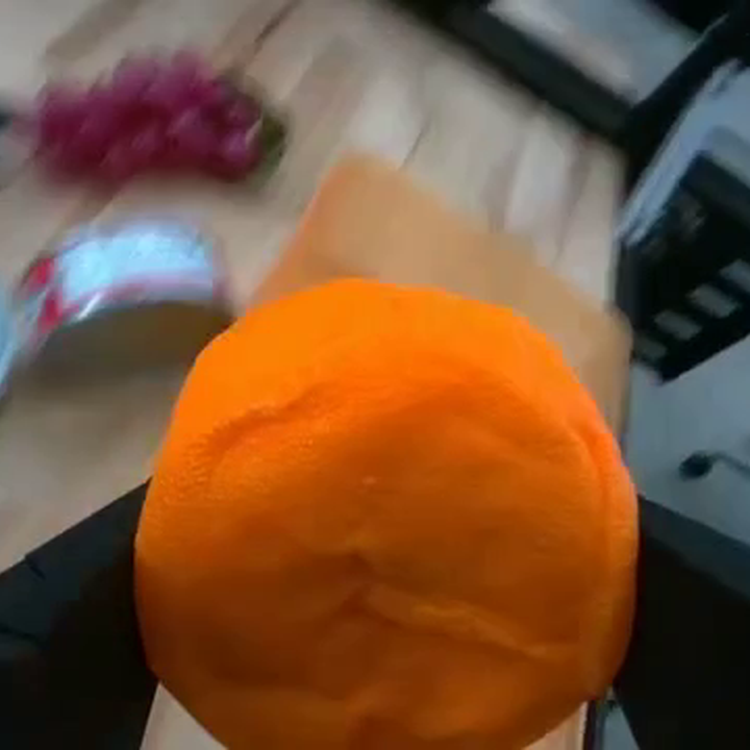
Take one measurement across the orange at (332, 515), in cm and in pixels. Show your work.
Actual size ~ 6.0 cm
Edges: (142, 515), (634, 515)
Apparent size = 634 - 142 = 492 px
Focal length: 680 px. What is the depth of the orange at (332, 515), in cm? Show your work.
Depth = focal length * actual size / apparent size = 680 * 6.0 / 492 = 8.3 cm
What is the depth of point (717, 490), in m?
1.639
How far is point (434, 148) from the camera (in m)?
0.501
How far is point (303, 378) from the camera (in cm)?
7.9
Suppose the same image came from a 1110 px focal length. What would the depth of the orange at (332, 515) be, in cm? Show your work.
Depth = focal length * actual size / apparent size = 1110 * 6.0 / 492 = 13.5 cm
